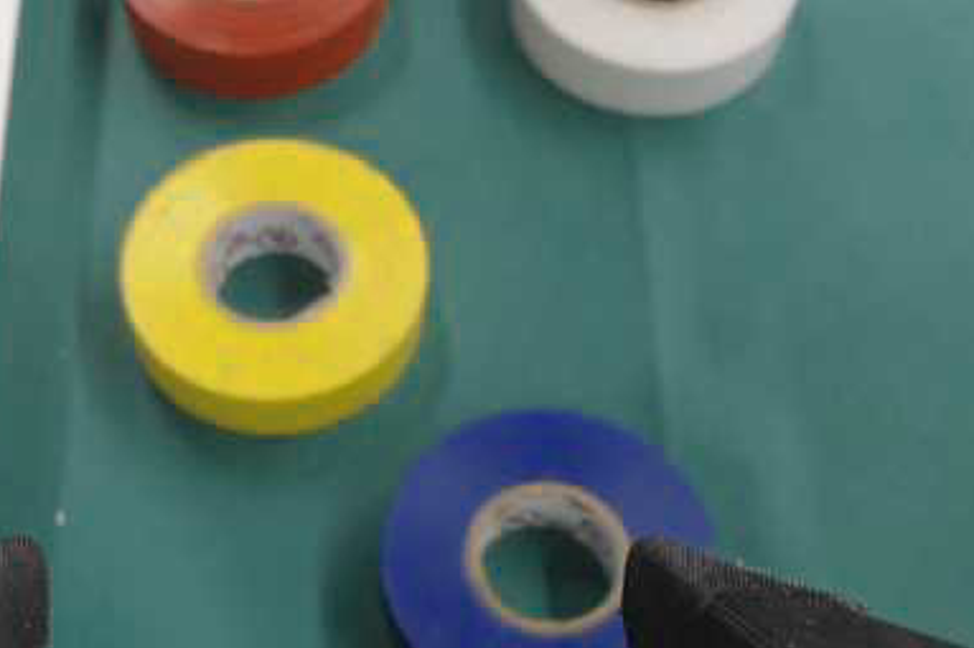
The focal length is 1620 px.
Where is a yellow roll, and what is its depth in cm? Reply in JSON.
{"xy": [255, 196], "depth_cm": 39.8}
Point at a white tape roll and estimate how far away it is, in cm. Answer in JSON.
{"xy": [680, 49], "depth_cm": 41.6}
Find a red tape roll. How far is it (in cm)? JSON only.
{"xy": [227, 41], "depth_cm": 41.8}
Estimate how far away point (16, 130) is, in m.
0.428
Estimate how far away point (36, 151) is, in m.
0.426
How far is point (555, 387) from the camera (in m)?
0.396
